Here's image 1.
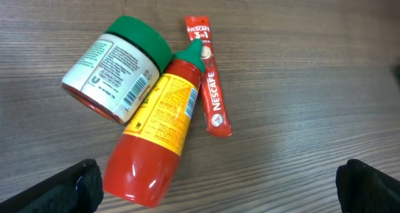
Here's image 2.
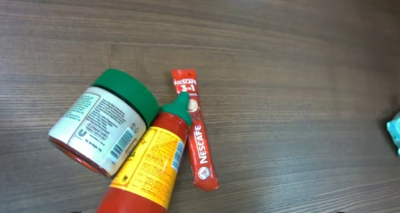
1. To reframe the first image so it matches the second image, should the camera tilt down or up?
up
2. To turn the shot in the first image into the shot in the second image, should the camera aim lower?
no
